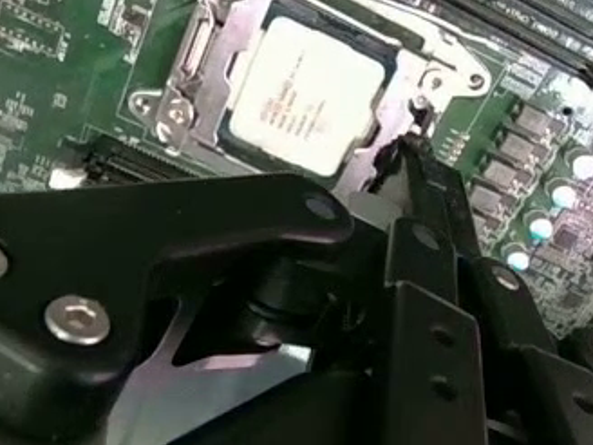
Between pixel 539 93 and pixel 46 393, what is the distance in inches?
7.75

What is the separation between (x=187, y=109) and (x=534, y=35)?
0.113 meters

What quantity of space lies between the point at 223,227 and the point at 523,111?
0.507 feet

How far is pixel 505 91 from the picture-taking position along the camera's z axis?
229 mm

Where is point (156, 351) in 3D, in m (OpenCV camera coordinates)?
(-0.019, 0.017, 0.099)

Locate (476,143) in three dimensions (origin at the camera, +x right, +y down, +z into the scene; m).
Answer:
(0.061, -0.027, 0.238)

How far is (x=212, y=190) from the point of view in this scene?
0.108 m

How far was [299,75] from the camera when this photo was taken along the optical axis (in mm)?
227

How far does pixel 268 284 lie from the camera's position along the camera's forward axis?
110 mm

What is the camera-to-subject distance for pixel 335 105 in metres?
0.229

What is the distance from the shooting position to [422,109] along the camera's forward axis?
23.2 cm

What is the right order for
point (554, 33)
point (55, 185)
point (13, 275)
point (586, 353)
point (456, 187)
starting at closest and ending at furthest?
point (13, 275), point (586, 353), point (456, 187), point (554, 33), point (55, 185)

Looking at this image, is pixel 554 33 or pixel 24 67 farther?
pixel 24 67

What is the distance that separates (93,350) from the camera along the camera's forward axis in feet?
0.242

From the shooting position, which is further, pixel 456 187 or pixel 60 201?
pixel 456 187

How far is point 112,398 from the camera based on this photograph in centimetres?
7.7

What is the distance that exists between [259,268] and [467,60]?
14.3 cm

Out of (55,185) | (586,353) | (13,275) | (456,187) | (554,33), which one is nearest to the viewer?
(13,275)

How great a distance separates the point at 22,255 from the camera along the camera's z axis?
0.267 ft

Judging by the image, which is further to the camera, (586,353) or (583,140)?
(583,140)

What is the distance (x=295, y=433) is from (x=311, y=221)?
0.041 meters

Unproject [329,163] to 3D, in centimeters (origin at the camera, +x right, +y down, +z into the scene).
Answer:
(1.2, -1.9, 23.9)

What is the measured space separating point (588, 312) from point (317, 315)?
0.616 ft
